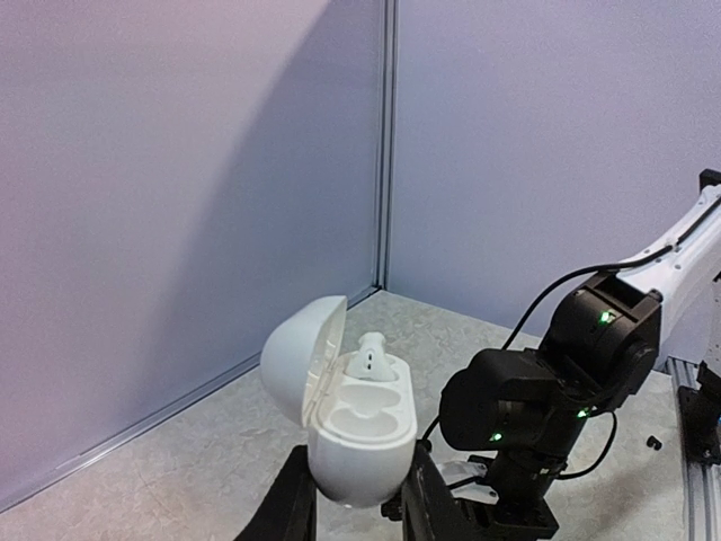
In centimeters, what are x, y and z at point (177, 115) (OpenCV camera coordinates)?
(-24.2, -20.1, 45.1)

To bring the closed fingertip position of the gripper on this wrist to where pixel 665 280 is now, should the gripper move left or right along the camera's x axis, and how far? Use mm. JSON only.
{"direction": "right", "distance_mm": 229}

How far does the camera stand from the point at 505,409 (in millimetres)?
219

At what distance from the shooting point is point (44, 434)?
35.9 centimetres

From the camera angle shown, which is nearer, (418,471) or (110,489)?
(418,471)

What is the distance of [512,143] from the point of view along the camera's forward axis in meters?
0.718

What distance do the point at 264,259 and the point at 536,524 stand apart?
22.18 inches

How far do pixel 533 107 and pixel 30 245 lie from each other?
2.794ft

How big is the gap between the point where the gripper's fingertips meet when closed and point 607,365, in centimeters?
20.8

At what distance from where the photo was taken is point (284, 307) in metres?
0.728

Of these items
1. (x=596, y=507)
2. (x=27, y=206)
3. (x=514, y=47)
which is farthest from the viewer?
(x=514, y=47)

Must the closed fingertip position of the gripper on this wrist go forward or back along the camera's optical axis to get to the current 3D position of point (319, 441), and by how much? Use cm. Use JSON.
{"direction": "back", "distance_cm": 1.9}

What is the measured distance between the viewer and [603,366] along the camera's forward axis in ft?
0.712

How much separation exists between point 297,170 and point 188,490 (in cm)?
54.2

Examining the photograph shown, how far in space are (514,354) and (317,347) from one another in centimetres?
20.9

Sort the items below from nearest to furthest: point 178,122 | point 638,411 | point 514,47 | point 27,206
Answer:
1. point 27,206
2. point 178,122
3. point 638,411
4. point 514,47

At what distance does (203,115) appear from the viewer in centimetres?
48.5

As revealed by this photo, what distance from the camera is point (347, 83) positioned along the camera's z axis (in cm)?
72.6

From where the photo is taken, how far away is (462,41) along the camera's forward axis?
70.4cm

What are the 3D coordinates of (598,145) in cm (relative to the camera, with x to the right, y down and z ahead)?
(46.5, -22.9, 61.4)

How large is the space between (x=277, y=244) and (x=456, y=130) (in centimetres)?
45.1

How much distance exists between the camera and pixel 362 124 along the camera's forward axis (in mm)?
801

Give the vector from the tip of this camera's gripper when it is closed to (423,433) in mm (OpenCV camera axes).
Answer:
(92, 183, 405)

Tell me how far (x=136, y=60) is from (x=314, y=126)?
1.186 feet

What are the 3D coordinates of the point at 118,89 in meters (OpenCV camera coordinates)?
(-0.291, -0.214, 0.372)

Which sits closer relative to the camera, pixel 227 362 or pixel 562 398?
pixel 562 398

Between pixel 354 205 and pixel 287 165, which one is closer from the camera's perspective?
pixel 287 165
